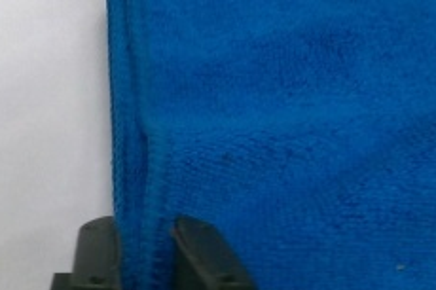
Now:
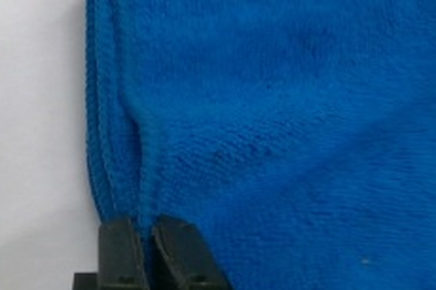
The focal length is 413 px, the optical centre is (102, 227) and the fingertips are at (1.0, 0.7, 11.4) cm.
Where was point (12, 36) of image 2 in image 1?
[51, 60]
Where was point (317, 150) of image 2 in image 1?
[353, 149]
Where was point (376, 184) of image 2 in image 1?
[418, 184]
